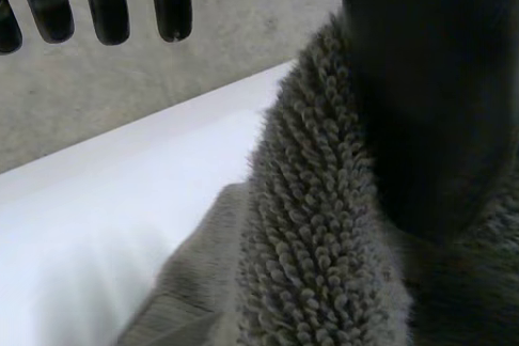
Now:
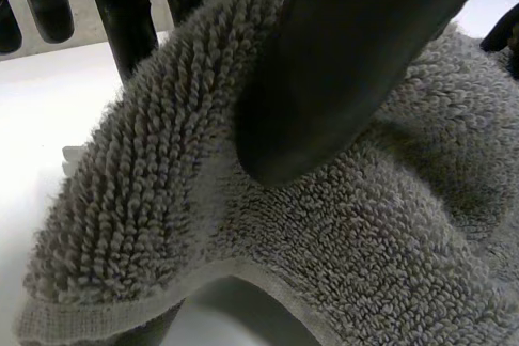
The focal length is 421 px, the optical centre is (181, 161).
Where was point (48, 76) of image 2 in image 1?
[58, 182]
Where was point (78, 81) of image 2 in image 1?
[88, 184]
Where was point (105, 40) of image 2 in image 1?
[110, 128]
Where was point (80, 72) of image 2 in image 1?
[89, 171]
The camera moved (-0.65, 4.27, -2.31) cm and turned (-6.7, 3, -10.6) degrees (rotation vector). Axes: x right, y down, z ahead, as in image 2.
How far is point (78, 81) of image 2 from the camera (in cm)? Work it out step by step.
Same point in image 1: (88, 184)
Lens distortion: small
Corrected for the turn = (88, 184) rotated by (6.7, -3, 10.6) degrees = (66, 115)
Parallax in y = 115 - 81 = 34 px
Pixels from centre = 115 - 161 = -46 px
Depth = (focal length * move down - pixels from centre * move ahead) / parallax = (421 * 4.27 - (-46) * (-2.31)) / 34 = (1797.67 - 106.26) / 34 = 1691.41 / 34 = 49.7 cm
